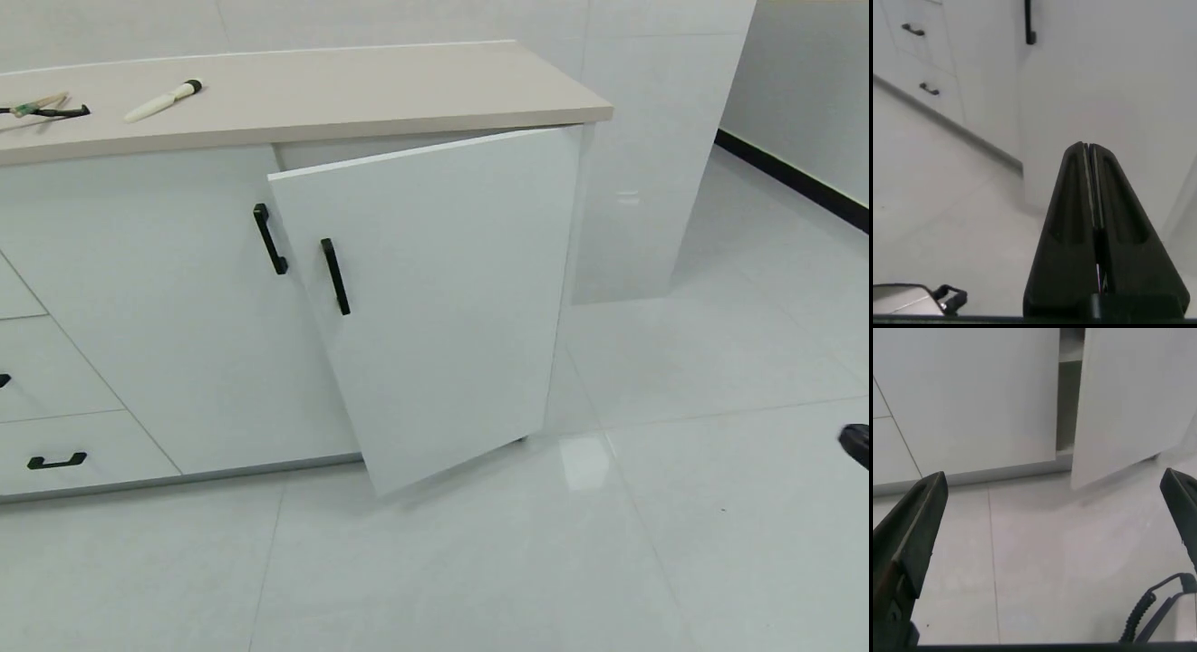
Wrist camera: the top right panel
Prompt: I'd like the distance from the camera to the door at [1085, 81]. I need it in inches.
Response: 25 in

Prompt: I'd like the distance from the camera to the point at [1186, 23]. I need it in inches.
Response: 18 in

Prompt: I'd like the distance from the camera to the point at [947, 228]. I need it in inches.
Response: 37 in

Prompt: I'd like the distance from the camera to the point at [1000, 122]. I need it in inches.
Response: 38 in

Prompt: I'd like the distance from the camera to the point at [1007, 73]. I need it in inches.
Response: 32 in

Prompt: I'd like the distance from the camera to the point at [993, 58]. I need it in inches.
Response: 32 in

